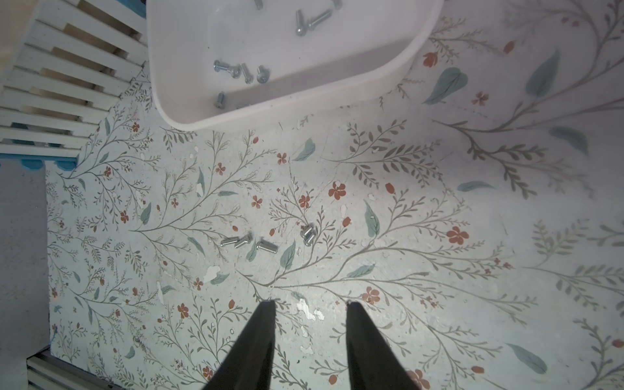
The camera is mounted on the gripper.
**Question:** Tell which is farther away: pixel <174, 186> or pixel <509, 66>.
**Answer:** Pixel <174, 186>

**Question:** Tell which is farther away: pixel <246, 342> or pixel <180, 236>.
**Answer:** Pixel <180, 236>

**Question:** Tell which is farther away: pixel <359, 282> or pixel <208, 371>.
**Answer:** Pixel <208, 371>

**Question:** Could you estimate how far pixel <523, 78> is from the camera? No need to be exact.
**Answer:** 163 mm

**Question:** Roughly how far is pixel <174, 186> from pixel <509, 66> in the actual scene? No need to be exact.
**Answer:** 369 mm

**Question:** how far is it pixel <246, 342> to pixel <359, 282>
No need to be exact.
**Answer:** 160 mm

